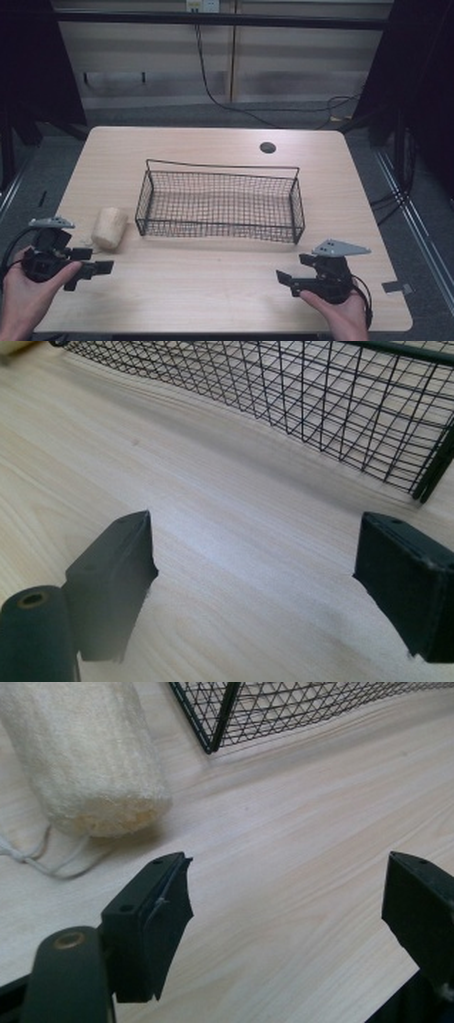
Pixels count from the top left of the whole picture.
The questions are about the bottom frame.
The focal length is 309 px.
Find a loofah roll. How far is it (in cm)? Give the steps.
Position in the image: (80, 758)
Opposite edges: (24, 770), (146, 731)
Size in pixels = √((146 - 24)² + (770 - 731)²) = 128 px
Actual size ≈ 5.7 cm
Depth = focal length × actual size / size in pixels = 309 × 5.7 / 128 = 13.8 cm
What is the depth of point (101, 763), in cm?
13.4
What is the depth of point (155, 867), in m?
0.09
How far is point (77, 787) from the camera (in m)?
0.13
